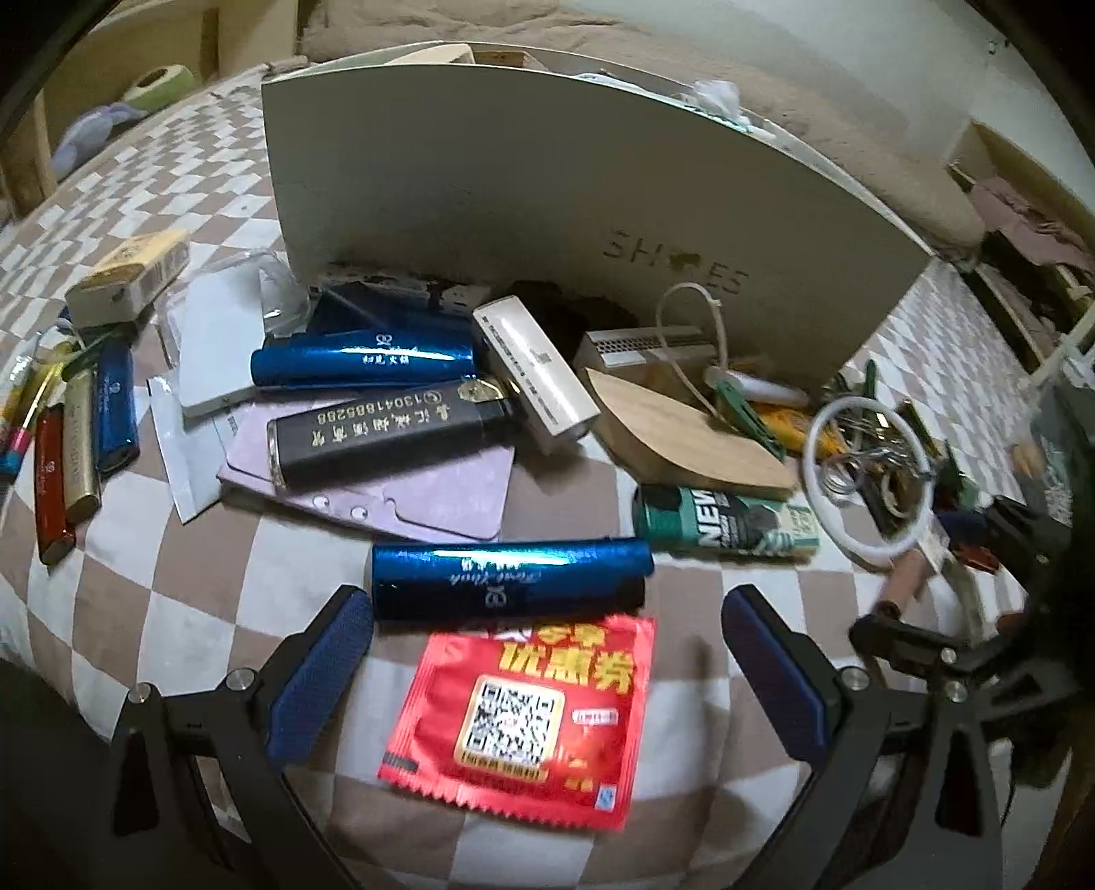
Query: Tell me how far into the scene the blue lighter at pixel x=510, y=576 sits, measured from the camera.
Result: 10.7 centimetres
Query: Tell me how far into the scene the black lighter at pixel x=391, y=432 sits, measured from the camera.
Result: 11.7 centimetres
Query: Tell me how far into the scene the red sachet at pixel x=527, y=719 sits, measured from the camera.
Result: 9.4 centimetres
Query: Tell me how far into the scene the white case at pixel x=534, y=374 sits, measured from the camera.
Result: 13.1 centimetres
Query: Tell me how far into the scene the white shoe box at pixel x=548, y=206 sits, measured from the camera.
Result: 13.7 centimetres
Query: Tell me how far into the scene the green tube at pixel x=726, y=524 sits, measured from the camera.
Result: 13.3 centimetres
